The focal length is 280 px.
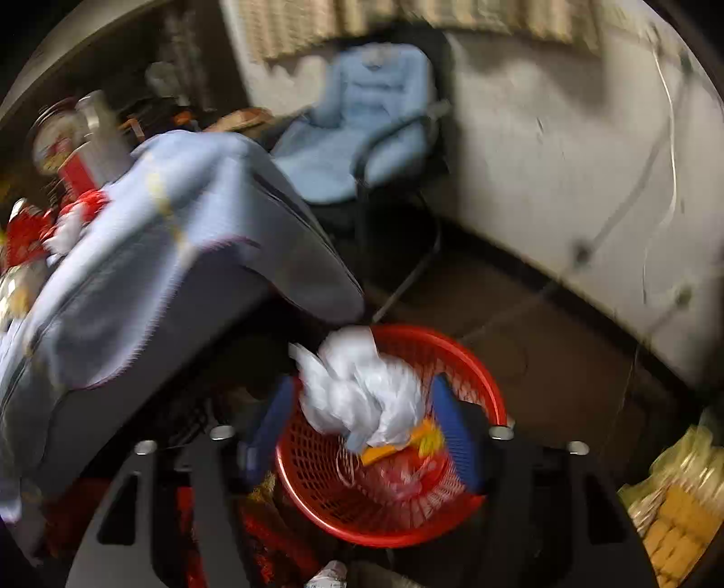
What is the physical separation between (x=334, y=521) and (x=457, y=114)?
971mm

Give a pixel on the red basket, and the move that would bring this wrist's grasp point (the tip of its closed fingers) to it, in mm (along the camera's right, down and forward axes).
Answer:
(475, 385), offset (106, 38, 116)

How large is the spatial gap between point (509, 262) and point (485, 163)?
15.37 inches

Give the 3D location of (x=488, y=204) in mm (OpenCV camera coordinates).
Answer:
(430, -358, 850)

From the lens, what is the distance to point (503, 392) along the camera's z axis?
0.751 meters

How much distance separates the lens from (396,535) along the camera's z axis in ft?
0.549

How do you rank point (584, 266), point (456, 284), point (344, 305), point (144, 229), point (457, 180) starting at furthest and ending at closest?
1. point (456, 284)
2. point (457, 180)
3. point (584, 266)
4. point (344, 305)
5. point (144, 229)

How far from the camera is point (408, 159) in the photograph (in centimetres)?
62.3

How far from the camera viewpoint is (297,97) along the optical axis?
1.103 metres

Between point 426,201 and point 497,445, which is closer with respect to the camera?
point 497,445

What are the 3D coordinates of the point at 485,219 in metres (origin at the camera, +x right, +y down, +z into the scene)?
(0.439, -0.320, 0.899)

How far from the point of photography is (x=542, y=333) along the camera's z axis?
83.1 centimetres

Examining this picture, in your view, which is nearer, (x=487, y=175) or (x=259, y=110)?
(x=487, y=175)

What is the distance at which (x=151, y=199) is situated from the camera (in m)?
0.127

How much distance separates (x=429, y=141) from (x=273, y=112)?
127.0 cm

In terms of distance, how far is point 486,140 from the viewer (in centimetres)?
67.5

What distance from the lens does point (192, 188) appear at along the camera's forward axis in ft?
0.451

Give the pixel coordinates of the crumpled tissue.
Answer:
[362, 393]

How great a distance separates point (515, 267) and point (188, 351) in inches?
41.24
